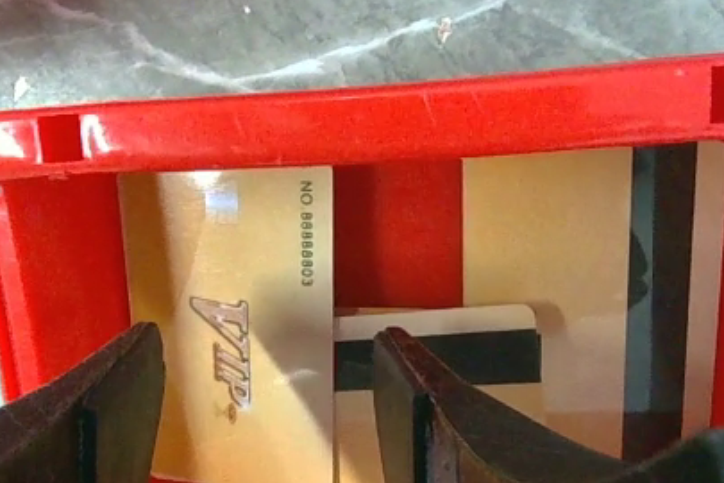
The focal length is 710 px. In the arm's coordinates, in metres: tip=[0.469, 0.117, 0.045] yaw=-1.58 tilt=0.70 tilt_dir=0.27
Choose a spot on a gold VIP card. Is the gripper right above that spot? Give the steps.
Gold VIP card: pixel (227, 247)
Spot straight below the gripper: (295, 312)
Gap right in the image ≈ -0.016 m
Gap up in the image ≈ 0.014 m
Image right, in the arm's axes = (cos(yaw), sin(yaw)) = (cos(-1.58), sin(-1.58)) = (-0.009, -1.000)
Image up, in the arm's axes = (-sin(yaw), cos(yaw)) = (1.000, -0.009)
Move = gap right × image right + gap up × image up = -0.016 × (-0.009, -1.000) + 0.014 × (1.000, -0.009) = (0.014, 0.016) m
Goal = tip + move = (0.469, 0.117) + (0.014, 0.016) = (0.483, 0.133) m
Length of the move = √(0.014² + 0.016²) = 0.021 m
Lined up (within 0.02 m)? 0.021 ≥ 0.02, so no
